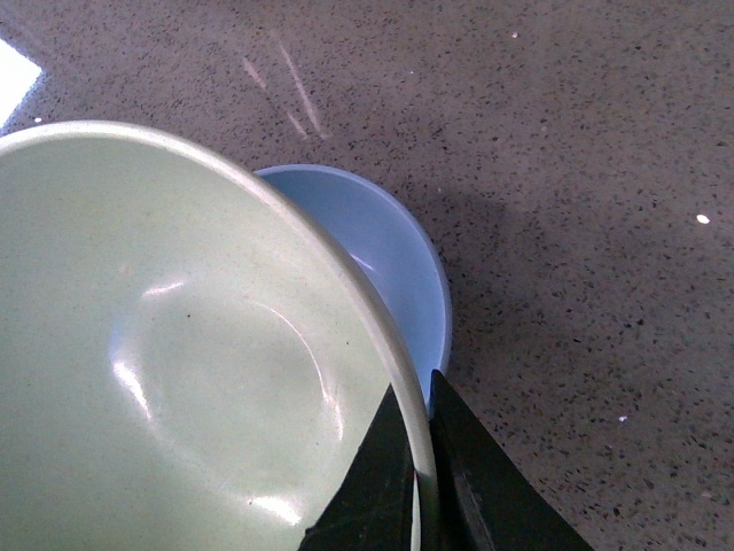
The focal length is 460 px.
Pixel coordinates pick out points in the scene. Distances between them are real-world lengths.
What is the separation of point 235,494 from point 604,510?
5.80 inches

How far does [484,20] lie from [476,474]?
0.854ft

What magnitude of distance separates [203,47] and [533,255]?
25.0cm

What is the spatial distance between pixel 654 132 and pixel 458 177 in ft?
0.309

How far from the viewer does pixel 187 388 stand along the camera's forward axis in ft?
0.449

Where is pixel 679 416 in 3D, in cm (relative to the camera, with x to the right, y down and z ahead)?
(12.8, 5.5, 18.5)

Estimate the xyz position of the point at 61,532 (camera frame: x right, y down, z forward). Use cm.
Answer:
(-8.7, 7.1, 12.8)

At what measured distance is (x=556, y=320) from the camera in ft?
0.675

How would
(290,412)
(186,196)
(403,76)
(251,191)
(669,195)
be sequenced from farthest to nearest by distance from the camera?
(403,76)
(669,195)
(290,412)
(186,196)
(251,191)

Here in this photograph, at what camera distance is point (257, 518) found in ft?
0.429

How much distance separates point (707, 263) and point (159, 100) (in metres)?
0.322

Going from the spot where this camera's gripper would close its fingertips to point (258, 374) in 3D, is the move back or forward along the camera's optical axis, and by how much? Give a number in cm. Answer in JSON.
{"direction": "forward", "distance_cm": 3.2}

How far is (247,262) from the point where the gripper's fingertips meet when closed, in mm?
52

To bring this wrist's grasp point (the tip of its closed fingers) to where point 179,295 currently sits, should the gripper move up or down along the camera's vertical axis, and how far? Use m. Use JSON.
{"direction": "up", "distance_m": 0.018}

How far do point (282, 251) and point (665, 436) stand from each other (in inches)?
6.88

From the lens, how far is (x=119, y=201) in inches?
4.49

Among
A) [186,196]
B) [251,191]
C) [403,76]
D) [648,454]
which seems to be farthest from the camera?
[403,76]

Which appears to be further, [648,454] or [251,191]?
[648,454]

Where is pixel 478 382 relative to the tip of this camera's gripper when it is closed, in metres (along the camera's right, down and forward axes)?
(0.043, 0.024, 0.107)

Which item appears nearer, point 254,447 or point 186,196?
point 186,196

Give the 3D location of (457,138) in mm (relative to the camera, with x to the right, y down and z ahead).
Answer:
(47, -75, 240)

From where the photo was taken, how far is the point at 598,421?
19.2 centimetres

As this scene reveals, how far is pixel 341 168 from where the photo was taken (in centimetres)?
25.3

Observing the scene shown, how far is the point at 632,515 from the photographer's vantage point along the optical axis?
18.1 centimetres

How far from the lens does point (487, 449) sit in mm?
74

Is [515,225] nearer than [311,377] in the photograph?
No

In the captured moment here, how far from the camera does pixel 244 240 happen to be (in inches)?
4.55
